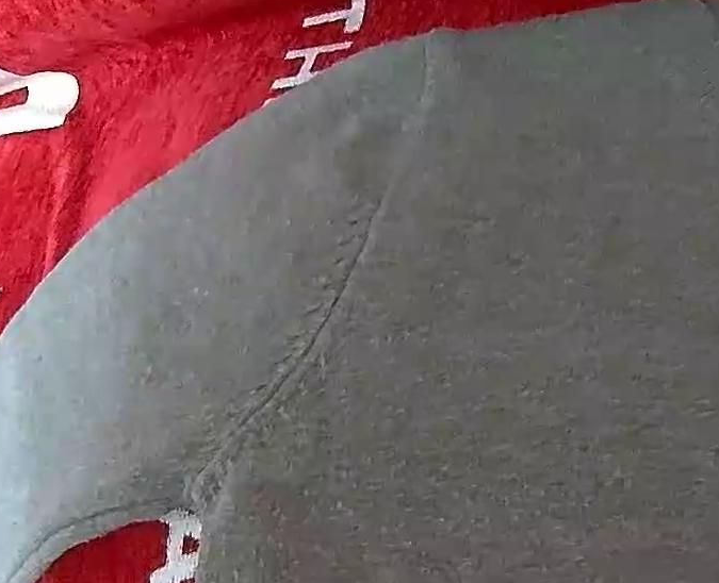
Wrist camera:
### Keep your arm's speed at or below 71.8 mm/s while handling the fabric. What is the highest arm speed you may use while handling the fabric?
The highest arm speed you may use is 71.8 mm/s.

### So is the surface at x=202, y=483 further from the camera than 10 inches, would you say? Yes or no?
no

### Which sits further from the lens, the surface at x=561, y=225 or the grey sweatshirt at x=619, y=417?
The surface at x=561, y=225 lies farther out.

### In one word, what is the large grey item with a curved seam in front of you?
Garment

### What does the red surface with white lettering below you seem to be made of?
Soft, fuzzy fabric

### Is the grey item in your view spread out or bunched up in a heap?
Spread out flat

